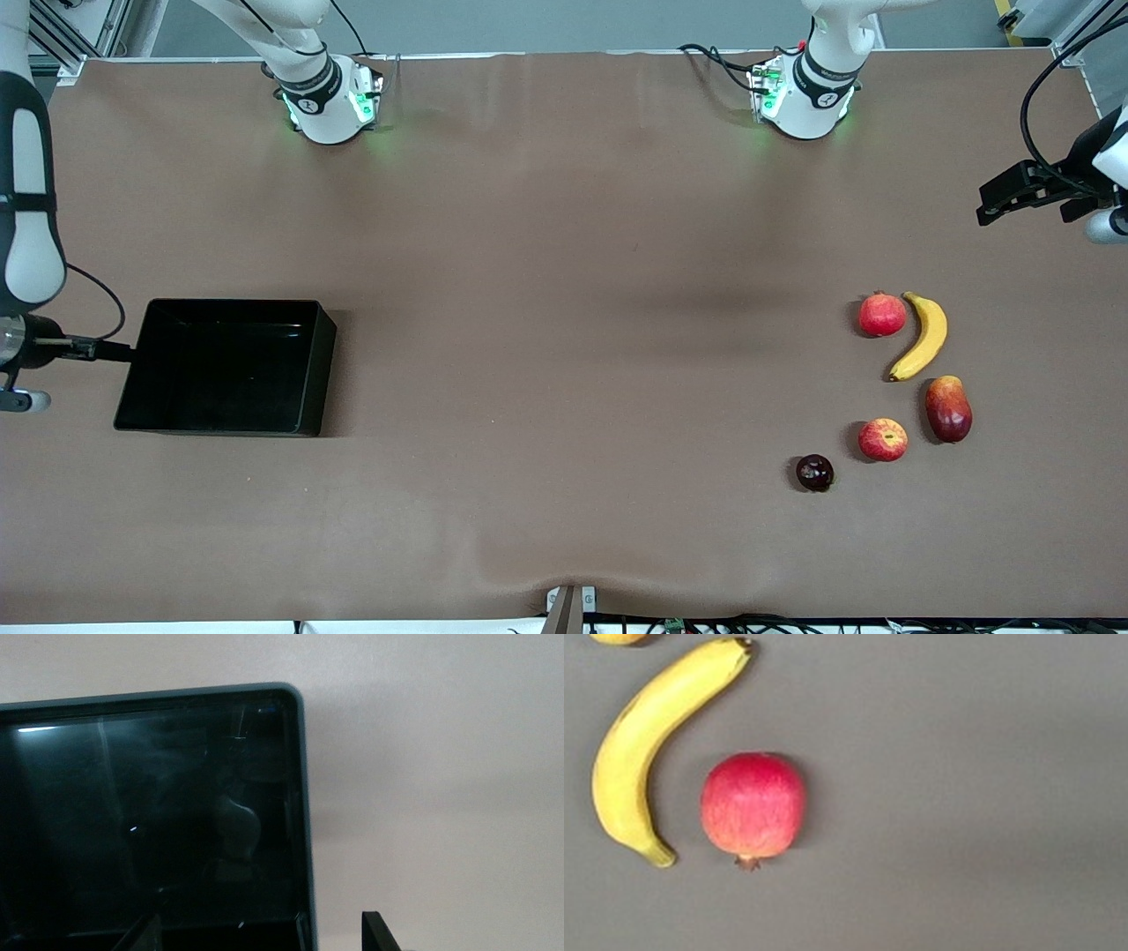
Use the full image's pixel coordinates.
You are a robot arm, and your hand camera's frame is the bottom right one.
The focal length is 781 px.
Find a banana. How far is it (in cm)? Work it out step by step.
Position in the image: (631, 741)
Edge pixels: (622, 842), (699, 644)
Size in pixels = √((699 - 622)² + (842 - 644)²) = 212 px
Real size ≈ 16.3 cm
Distance = focal length × real size / size in pixels = 781 × 16.3 / 212 = 60.0 cm
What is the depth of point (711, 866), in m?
0.634
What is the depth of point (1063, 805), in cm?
60.7
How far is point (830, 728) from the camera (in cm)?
60.4
